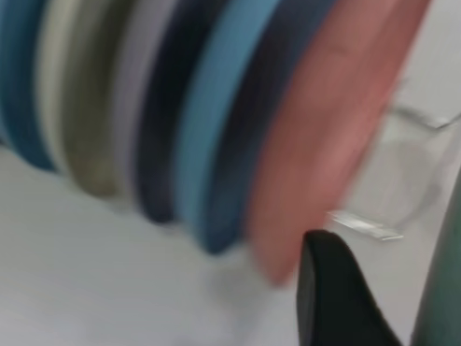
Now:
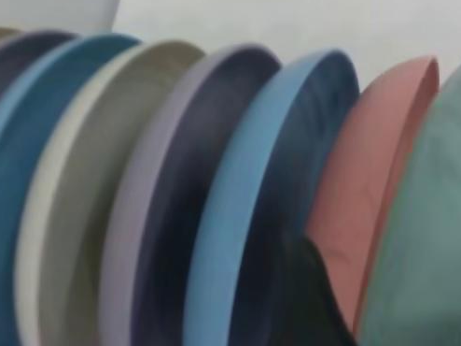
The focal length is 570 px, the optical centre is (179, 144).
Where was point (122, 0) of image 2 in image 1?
out of view
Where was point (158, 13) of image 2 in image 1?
out of view
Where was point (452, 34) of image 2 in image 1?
out of view
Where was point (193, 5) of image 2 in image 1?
out of view
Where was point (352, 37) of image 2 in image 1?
out of view
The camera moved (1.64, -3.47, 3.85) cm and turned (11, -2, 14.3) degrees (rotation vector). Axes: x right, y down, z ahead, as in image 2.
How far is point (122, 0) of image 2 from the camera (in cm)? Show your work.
Same point in image 1: out of view, so can't triangulate
Estimated depth ≈ 50.1 cm
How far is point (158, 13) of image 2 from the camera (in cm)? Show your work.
Same point in image 1: out of view, so can't triangulate
Estimated depth ≈ 47.9 cm
